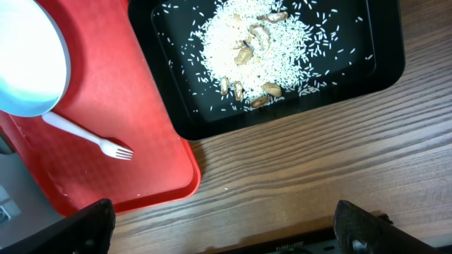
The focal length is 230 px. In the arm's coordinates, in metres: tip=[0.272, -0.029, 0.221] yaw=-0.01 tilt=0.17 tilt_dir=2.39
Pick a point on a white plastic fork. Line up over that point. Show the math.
White plastic fork: at (114, 150)
Where the gripper would land: (245, 100)
Gap right in the picture ~ -0.205 m
Gap up in the picture ~ -0.088 m
Picture right, in the arm's axes = (cos(yaw), sin(yaw)) = (cos(-0.01), sin(-0.01)) = (1.000, -0.010)
Picture up, in the arm's axes = (-sin(yaw), cos(yaw)) = (0.010, 1.000)
Move = gap right * picture right + gap up * picture up = -0.205 * (1.000, -0.010) + (-0.088) * (0.010, 1.000) = (-0.206, -0.086) m
Goal = tip + move = (0.272, -0.029) + (-0.206, -0.086) = (0.066, -0.115) m
Length of the move = sqrt((-0.206)**2 + (-0.086)**2) = 0.223 m
Lined up before moving (within 0.02 m)? 0.223 >= 0.02, so no
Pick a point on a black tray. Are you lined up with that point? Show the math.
Black tray: at (372, 35)
Where the gripper would land: (245, 100)
Gap right in the picture ~ 0.144 m
Gap up in the picture ~ 0.081 m
Picture right, in the arm's axes = (cos(yaw), sin(yaw)) = (cos(-0.01), sin(-0.01)) = (1.000, -0.010)
Picture up, in the arm's axes = (-sin(yaw), cos(yaw)) = (0.010, 1.000)
Move = gap right * picture right + gap up * picture up = 0.144 * (1.000, -0.010) + 0.081 * (0.010, 1.000) = (0.145, 0.080) m
Goal = tip + move = (0.272, -0.029) + (0.145, 0.080) = (0.417, 0.051) m
Length of the move = sqrt(0.145**2 + 0.080**2) = 0.166 m
Lined up (within 0.02 m)? 0.166 >= 0.02, so no
